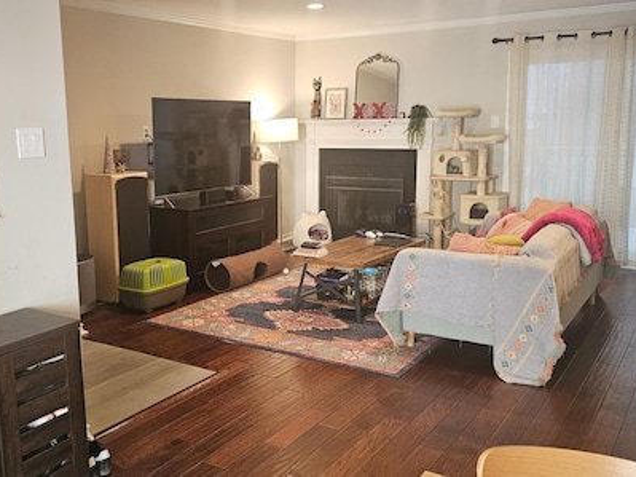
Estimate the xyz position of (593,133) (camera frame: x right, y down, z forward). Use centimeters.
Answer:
(248, -95, 647)

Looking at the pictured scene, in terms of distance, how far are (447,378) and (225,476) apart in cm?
156

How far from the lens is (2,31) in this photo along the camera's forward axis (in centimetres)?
240

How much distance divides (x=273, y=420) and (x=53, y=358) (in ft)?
4.13

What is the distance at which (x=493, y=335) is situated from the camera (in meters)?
3.84

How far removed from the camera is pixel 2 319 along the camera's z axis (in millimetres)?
2430

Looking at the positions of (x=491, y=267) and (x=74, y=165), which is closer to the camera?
(x=491, y=267)

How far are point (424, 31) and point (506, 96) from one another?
1.09 m

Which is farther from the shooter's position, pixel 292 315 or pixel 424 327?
pixel 292 315

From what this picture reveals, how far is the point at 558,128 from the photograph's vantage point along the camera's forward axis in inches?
260

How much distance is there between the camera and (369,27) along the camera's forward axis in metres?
7.29

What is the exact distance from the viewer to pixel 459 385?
3748mm

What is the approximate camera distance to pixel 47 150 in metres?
2.61

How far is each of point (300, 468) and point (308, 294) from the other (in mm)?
2426

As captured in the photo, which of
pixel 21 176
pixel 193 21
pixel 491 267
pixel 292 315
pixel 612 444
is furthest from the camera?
pixel 193 21

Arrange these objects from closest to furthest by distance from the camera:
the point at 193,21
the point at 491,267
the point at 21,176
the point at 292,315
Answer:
the point at 21,176 < the point at 491,267 < the point at 292,315 < the point at 193,21

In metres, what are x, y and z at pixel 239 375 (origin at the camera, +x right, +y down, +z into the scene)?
(-0.44, 0.77, 3.80)

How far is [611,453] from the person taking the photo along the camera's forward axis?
3005mm

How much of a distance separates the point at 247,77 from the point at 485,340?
168 inches

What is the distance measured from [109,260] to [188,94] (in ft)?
6.35

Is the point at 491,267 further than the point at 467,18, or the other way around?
the point at 467,18

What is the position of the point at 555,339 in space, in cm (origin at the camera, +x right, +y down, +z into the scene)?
(123, 52, 370)

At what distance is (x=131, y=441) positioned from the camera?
117 inches
